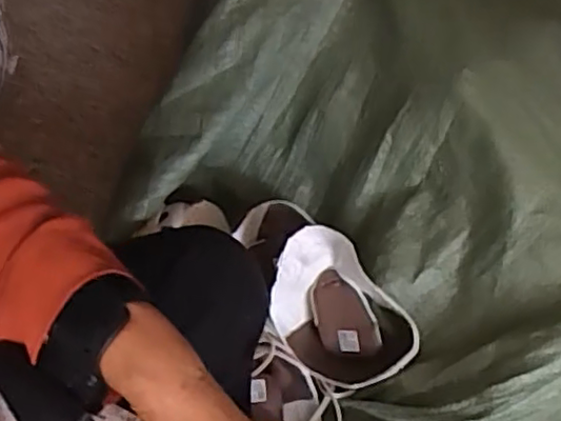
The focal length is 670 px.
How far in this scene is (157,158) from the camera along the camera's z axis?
2.777 ft

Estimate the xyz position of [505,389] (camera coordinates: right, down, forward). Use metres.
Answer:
(0.238, 0.190, 0.718)

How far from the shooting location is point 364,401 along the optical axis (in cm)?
79.1

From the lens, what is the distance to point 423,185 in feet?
2.779

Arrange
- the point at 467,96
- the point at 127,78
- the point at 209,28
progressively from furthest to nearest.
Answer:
the point at 127,78 → the point at 209,28 → the point at 467,96

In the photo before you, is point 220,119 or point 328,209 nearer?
point 220,119

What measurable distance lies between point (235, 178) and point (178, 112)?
155 millimetres

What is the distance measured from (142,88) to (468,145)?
565mm

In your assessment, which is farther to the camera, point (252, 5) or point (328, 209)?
point (328, 209)

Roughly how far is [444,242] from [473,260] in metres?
0.039

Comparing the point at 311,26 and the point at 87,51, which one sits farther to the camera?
the point at 87,51

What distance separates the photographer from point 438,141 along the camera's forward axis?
82.2 cm

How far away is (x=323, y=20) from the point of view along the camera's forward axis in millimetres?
865

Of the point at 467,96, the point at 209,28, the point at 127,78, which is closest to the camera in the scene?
the point at 467,96

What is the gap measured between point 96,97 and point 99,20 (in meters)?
0.147

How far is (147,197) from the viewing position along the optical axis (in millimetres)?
831

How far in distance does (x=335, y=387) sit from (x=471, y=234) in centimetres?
24.5

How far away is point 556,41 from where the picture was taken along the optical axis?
0.808 m

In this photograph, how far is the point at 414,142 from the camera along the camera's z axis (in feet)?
2.735

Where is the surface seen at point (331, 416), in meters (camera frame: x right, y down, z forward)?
(0.061, 0.249, 0.812)

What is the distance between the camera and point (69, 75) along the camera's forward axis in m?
1.162

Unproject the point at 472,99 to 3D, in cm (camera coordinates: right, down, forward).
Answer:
(21.9, -12.7, 77.6)

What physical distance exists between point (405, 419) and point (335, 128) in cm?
38.5
